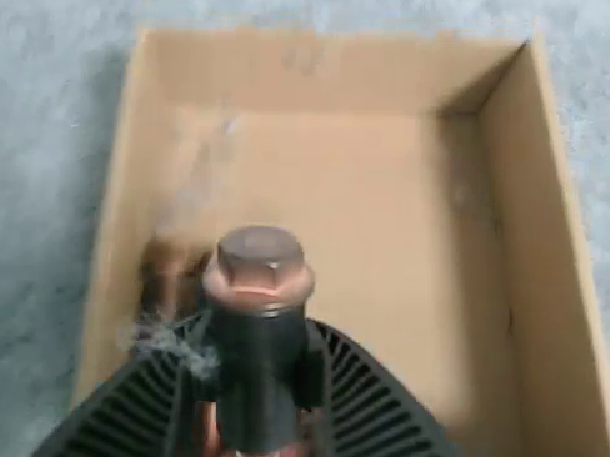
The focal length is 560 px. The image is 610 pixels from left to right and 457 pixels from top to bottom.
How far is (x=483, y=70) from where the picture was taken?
25.7 centimetres

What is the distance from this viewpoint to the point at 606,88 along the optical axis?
0.300m

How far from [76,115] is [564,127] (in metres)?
0.239

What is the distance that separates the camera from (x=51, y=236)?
0.237m

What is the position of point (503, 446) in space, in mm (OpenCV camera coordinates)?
(74, 82, 214)

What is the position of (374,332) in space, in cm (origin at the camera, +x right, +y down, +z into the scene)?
(2.8, 4.3, 23.1)

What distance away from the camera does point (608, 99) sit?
29.7 centimetres

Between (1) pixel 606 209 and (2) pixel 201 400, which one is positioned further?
(1) pixel 606 209

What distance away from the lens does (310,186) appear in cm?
25.9

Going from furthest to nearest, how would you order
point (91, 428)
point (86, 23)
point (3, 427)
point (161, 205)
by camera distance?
point (86, 23)
point (161, 205)
point (3, 427)
point (91, 428)

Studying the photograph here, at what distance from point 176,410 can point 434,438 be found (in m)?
0.042

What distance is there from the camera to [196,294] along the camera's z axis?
216 millimetres

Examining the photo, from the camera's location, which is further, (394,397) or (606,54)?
(606,54)

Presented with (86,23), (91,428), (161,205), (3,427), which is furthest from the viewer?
(86,23)

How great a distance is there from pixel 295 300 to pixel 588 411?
0.418 ft

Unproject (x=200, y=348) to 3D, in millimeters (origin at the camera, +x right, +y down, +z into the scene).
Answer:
(-20, 23, 110)

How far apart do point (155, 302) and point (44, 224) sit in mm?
67

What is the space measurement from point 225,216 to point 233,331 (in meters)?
0.145

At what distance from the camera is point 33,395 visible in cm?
20.9

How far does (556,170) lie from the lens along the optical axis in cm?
21.3

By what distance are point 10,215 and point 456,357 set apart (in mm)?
196

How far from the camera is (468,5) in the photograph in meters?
0.318

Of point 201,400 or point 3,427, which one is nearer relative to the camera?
point 201,400
